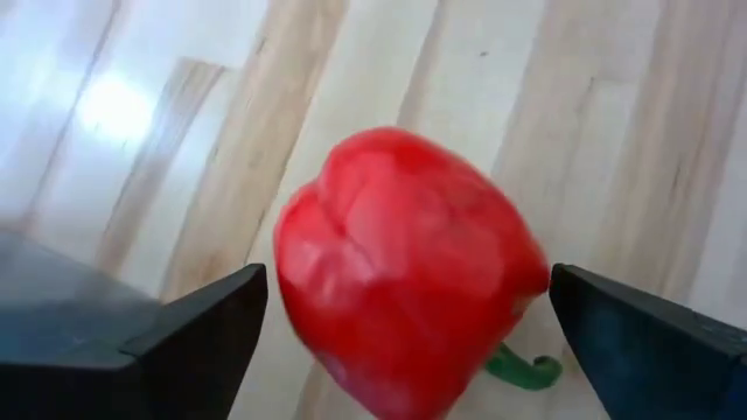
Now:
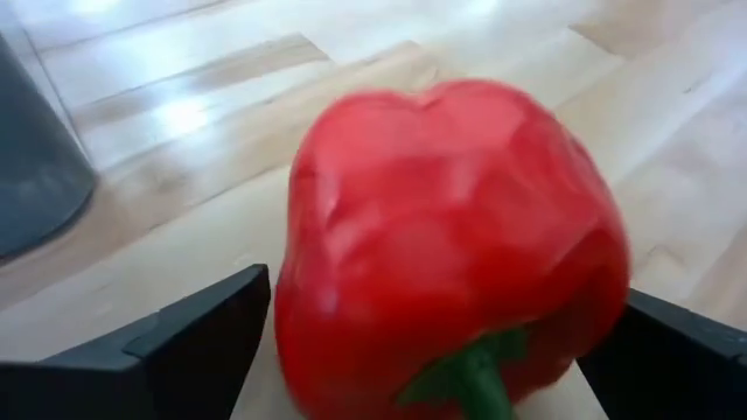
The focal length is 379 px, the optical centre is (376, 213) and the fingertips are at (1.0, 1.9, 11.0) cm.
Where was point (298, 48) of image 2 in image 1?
[193, 75]
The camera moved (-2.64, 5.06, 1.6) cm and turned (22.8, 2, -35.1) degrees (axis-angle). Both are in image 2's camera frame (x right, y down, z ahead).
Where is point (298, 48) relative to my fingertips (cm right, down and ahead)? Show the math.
Same point in image 1: (193, 75)
Lens distortion: small
Corrected for the turn = (193, 75) rotated by (-22.8, -2, 35.1) degrees = (258, 147)
Disparity in y = 147 − 48 = 99 px
Pixels from centre = 147 − 213 = -66 px
Depth = (focal length × move down − pixels from centre × move ahead) / disparity = (379 × 5.06 − (-66) × 1.6) / 99 = (1917.74 − (-105.6)) / 99 = 2023.34 / 99 = 20.4 cm
Right of the camera = (x − centre x) × depth / focal length = (298 − 376) × 20.4 / 379 = -4.2 cm
Down from the camera = (y − centre y) × depth / focal length = (48 − 213) × 20.4 / 379 = -8.9 cm
Offset = (right, down, depth) − fingertips = (-4.2, -8.9, 20.4) − (1.0, 1.9, 11.0) = (-5.2, -10.8, 9.4) cm
If I closed now, would that point be between the fingertips? no
